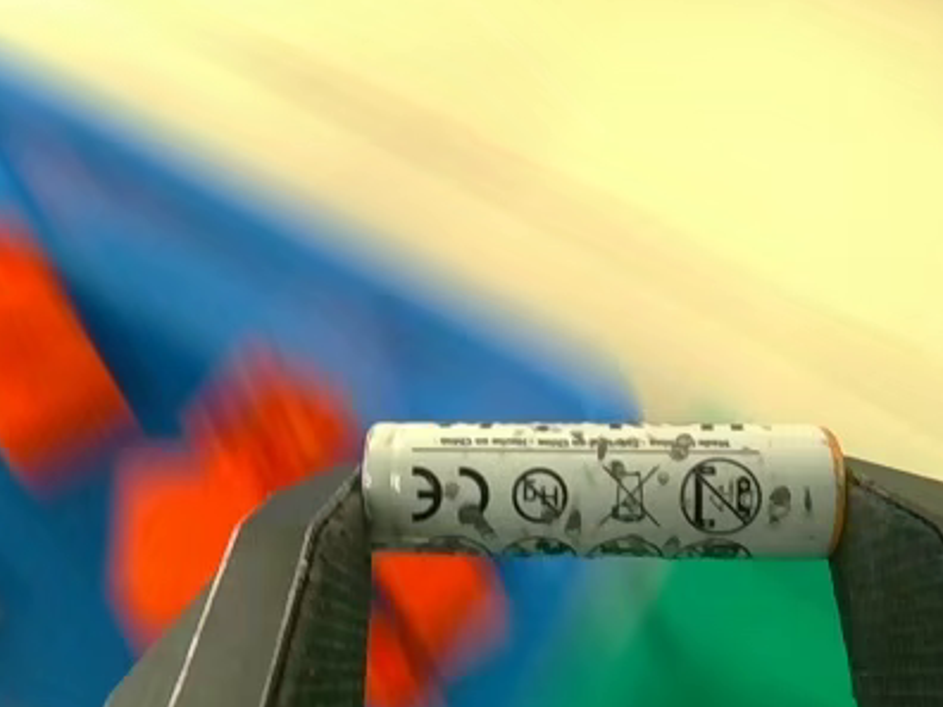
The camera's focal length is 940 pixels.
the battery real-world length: 0.047 m
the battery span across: 0.013 m
